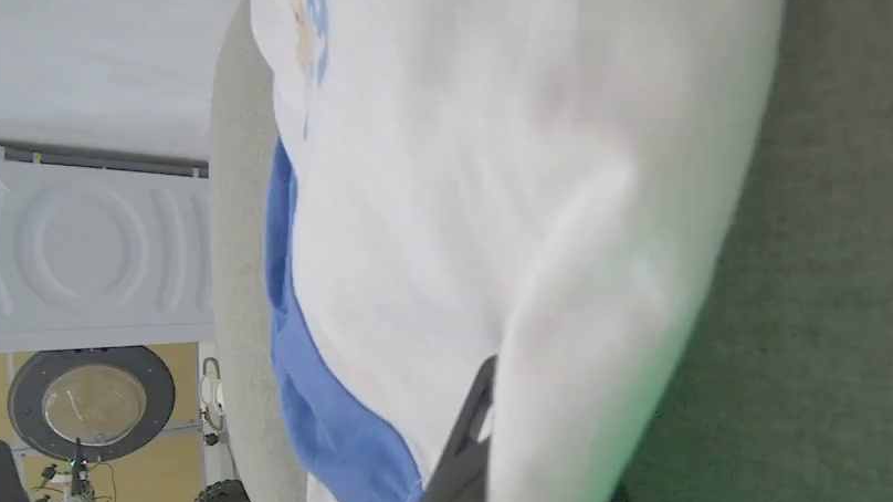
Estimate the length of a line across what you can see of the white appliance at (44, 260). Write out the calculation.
True size ≈ 38.0 cm
Edges: (44, 163), (44, 348)
Size in pixels = 348 − 163 = 185 px
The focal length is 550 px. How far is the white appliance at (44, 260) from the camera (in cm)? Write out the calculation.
Distance = focal length × true size / size in pixels = 550 × 38.0 / 185 = 113.0 cm
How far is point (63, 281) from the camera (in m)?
1.112
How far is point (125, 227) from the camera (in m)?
1.160
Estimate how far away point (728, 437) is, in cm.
10.8
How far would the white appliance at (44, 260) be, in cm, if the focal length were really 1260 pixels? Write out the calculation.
Distance = focal length × true size / size in pixels = 1260 × 38.0 / 185 = 258.8 cm
